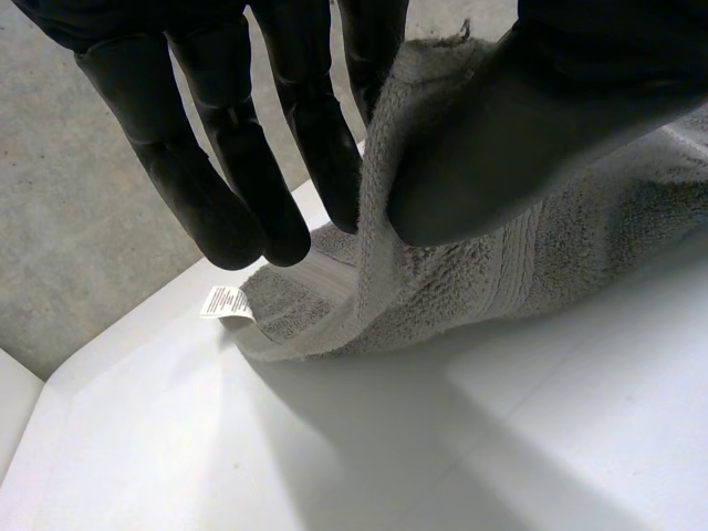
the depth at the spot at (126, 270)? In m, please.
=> 0.605 meters
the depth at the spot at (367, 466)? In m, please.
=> 0.193 meters
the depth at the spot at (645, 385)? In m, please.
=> 0.158 meters
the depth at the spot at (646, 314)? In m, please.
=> 0.183 meters
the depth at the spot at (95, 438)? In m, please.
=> 0.362 meters
